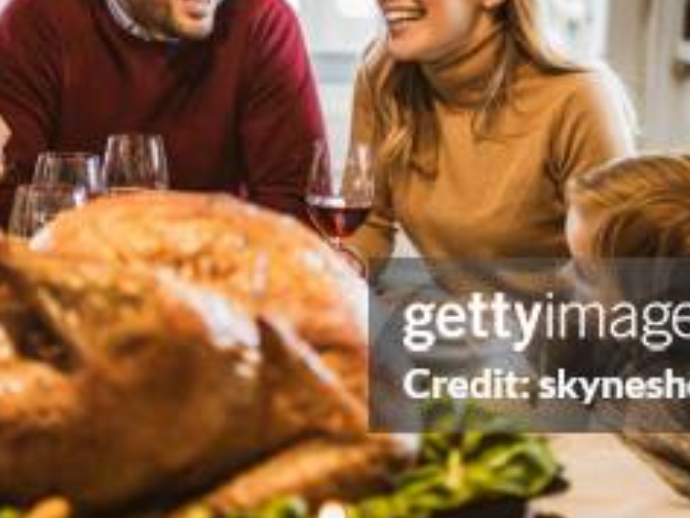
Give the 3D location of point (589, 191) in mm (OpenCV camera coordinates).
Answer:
(300, -84, 1939)

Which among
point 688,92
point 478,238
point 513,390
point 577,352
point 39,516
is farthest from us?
point 688,92

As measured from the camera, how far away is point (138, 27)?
2744mm

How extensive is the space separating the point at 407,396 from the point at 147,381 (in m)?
0.42

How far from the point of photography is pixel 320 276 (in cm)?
124

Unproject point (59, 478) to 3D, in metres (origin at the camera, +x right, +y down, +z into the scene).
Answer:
(-0.21, 0.16, 1.11)

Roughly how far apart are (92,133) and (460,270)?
2.38 feet

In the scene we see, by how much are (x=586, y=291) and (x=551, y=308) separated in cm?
20

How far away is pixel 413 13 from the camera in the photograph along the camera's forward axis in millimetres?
2480

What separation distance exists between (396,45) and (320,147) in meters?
0.51

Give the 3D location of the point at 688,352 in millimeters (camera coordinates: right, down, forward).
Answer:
(387, 104, 1805)

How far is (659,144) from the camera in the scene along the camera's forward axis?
17.0ft

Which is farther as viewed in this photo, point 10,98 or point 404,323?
point 10,98

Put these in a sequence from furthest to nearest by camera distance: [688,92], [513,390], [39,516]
[688,92], [513,390], [39,516]

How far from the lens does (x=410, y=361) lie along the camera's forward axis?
161 cm

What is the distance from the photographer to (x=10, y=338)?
1134 mm

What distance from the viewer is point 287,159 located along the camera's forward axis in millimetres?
2779

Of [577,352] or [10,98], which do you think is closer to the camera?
[577,352]

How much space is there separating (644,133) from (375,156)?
2776 mm

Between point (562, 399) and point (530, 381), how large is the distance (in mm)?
55

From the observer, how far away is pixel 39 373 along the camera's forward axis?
1.09 m

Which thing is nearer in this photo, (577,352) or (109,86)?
(577,352)

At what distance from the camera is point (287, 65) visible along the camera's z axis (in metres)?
2.78
